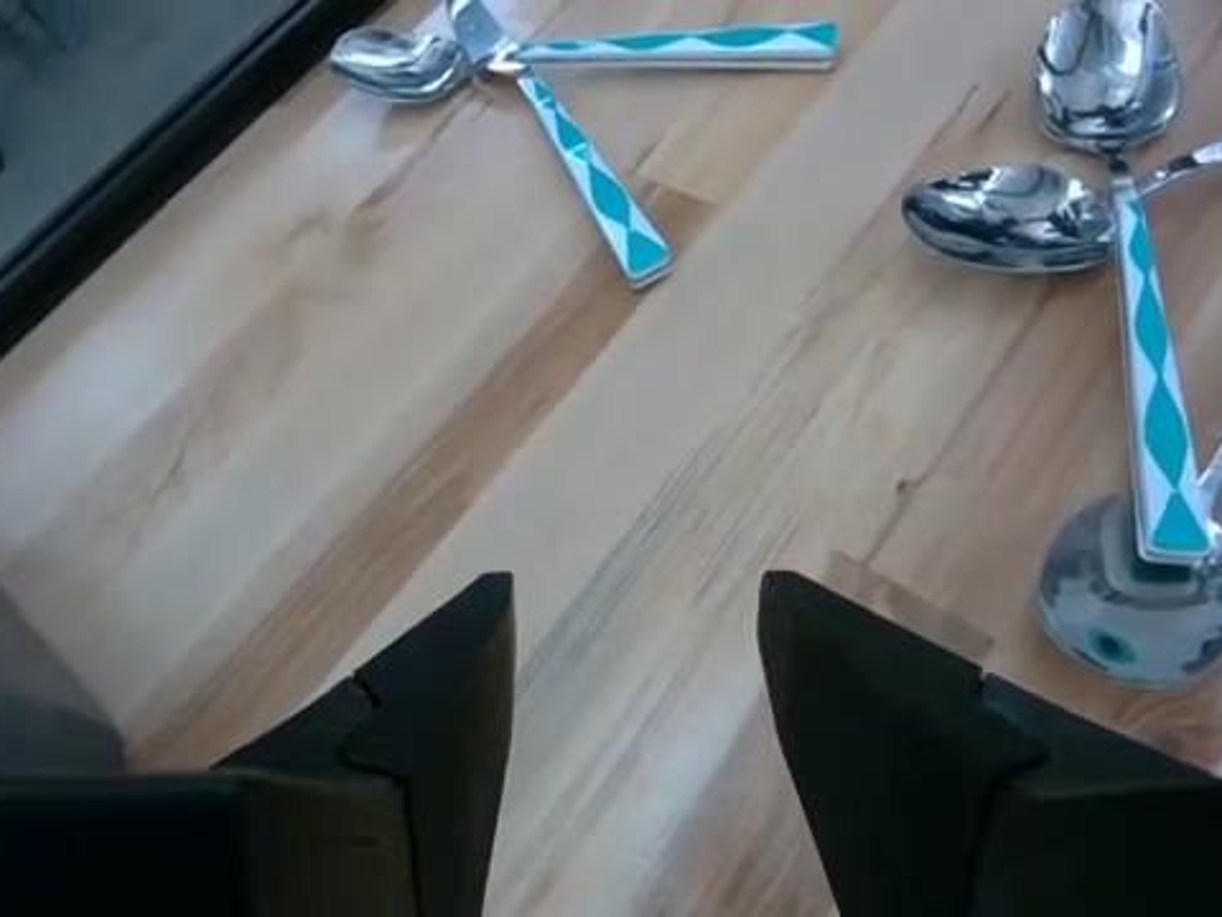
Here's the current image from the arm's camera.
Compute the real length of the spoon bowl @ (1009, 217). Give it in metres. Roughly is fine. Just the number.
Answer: 0.05
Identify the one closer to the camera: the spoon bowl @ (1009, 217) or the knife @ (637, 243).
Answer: spoon bowl
